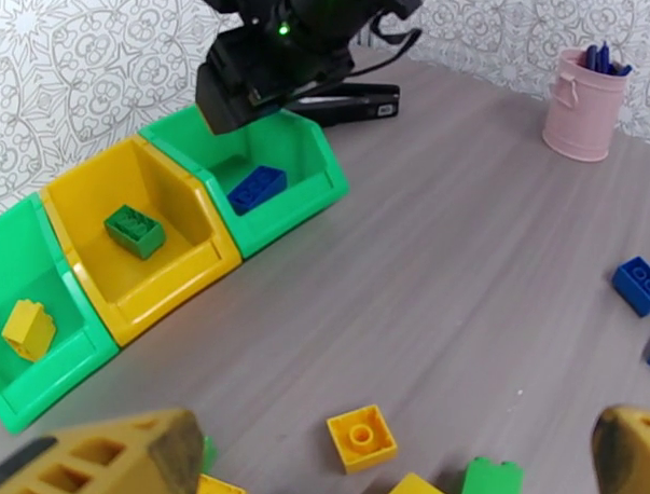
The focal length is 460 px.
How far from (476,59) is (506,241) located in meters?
0.456

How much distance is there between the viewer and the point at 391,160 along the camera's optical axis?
487 millimetres

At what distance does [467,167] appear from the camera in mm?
469

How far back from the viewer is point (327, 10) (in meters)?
0.239

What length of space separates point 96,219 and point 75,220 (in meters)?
0.024

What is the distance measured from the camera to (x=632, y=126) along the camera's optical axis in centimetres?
56.7

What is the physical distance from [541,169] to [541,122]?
12.1cm

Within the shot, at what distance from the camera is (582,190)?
431 millimetres

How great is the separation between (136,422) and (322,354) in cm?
23.8

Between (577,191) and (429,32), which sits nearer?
(577,191)

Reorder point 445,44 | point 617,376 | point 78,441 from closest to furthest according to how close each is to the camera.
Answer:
point 78,441 → point 617,376 → point 445,44

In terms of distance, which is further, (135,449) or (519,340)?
(519,340)

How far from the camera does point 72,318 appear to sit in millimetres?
343

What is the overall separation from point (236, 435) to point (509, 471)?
6.67 inches

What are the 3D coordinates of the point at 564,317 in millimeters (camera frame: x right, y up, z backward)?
(186, -58, -317)

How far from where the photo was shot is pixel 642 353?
0.919 feet

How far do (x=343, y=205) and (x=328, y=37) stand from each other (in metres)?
0.196

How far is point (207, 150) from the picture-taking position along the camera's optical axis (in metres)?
0.473

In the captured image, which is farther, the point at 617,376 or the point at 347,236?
the point at 347,236

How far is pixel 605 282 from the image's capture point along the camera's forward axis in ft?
1.105

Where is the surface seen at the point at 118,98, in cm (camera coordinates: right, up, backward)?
(-28.3, 18.9, -52.8)

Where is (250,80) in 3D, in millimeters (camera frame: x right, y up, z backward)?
(-54, 113, -293)

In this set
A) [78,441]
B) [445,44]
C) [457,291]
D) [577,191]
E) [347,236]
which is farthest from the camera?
[445,44]
